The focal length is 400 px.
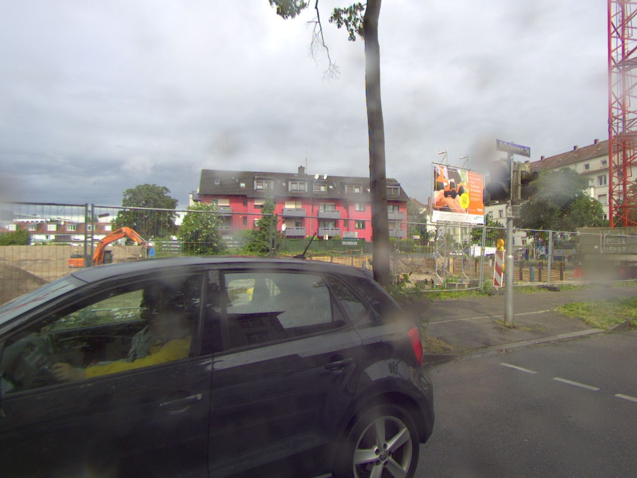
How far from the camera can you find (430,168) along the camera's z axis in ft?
47.9

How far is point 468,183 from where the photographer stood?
15685 mm

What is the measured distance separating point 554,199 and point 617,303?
38.6 metres

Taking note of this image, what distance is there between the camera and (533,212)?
45.9 m

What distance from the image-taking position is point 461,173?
50.5 feet

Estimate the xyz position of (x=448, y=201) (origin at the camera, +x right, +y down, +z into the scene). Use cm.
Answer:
(490, -135, 1510)

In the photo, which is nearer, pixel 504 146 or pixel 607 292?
pixel 504 146

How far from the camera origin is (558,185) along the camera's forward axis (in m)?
42.1

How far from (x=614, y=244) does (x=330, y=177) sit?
162 ft

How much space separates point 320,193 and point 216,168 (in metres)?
17.4

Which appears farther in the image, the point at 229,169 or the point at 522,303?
the point at 229,169

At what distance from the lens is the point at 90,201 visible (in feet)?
23.2

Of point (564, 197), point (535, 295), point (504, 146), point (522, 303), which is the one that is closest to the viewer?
point (504, 146)

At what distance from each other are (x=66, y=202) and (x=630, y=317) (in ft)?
36.8

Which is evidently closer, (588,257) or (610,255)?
(610,255)

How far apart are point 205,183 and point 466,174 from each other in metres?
51.5

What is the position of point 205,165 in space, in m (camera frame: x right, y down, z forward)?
(-18.32, -11.37, 65.83)

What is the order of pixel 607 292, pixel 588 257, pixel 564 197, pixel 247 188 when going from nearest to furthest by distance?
pixel 607 292, pixel 588 257, pixel 564 197, pixel 247 188

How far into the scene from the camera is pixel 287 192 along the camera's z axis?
205 feet

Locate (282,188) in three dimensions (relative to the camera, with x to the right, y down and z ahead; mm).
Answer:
(-5567, -7660, 63277)

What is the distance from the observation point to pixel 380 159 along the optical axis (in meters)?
6.23

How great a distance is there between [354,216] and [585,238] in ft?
76.4

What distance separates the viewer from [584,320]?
8.34 meters
